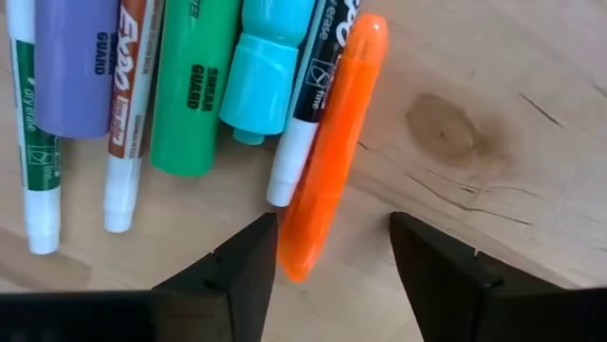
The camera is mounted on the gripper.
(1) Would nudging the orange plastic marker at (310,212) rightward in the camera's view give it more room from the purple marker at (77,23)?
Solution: yes
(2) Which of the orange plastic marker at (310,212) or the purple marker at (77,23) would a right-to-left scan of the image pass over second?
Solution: the purple marker
